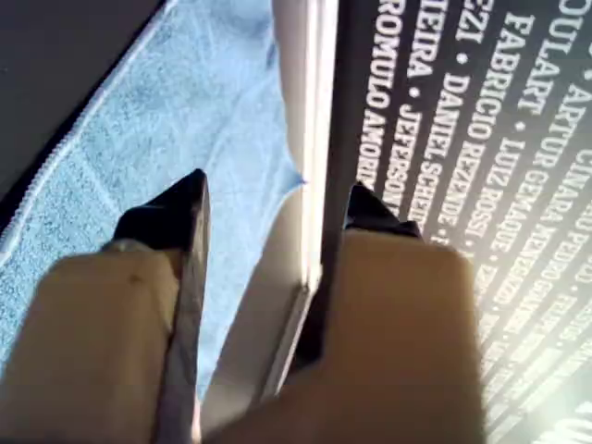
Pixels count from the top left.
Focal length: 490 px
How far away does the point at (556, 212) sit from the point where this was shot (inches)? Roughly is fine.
Roughly 26 in from the viewpoint.
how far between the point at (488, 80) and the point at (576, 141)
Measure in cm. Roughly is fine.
Roughly 13 cm in a straight line.
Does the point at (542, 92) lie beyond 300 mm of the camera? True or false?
True
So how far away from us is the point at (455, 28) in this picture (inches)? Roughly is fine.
It's 20 in away.
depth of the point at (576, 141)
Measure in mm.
It's roughly 564 mm from the lens.
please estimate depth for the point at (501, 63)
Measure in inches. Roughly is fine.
Around 21 in.
